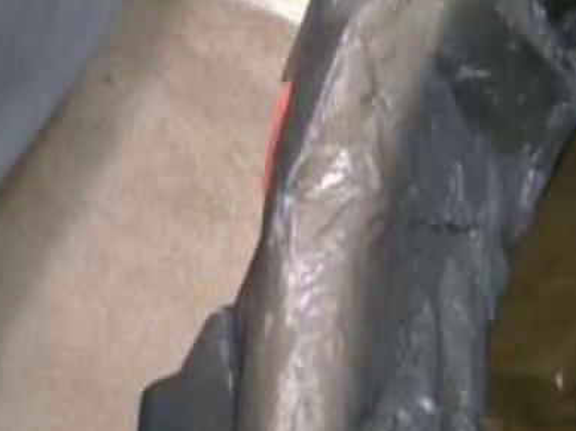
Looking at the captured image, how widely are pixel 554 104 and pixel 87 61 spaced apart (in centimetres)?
47.3

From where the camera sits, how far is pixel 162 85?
802 mm

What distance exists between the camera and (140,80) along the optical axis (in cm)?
79.3

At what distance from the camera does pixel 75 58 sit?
1.752 feet

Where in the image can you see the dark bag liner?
(389,185)

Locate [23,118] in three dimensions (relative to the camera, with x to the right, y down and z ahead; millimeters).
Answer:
(-168, -46, 454)

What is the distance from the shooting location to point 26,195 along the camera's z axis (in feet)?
2.077

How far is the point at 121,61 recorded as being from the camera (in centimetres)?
80.7

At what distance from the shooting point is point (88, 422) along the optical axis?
0.514 m

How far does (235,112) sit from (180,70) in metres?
0.074

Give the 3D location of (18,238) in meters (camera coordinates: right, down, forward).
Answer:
(-0.228, 0.014, 0.599)

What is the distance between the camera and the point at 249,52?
2.968ft

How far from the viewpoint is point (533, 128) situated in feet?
0.459
